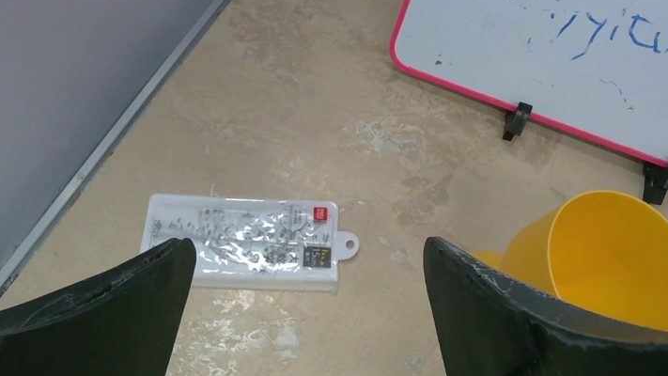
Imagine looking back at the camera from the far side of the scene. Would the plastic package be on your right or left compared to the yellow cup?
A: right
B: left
A
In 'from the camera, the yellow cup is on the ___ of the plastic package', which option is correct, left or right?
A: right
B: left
A
